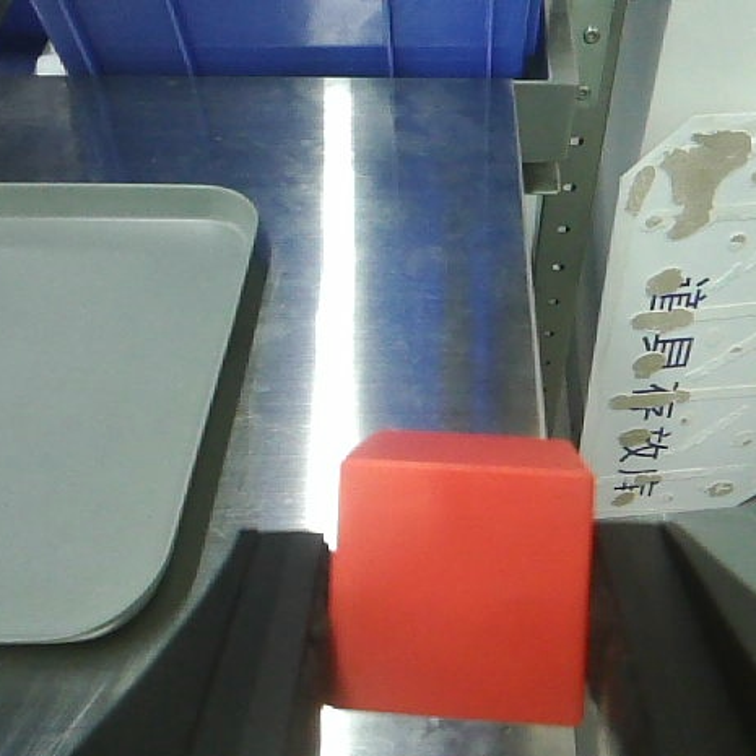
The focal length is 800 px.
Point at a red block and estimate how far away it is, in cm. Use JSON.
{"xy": [462, 564], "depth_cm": 10.4}
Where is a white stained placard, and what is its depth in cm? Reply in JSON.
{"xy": [751, 223], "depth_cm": 86.1}
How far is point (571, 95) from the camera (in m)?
0.559
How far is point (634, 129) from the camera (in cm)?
81.4
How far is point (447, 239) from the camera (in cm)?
42.2
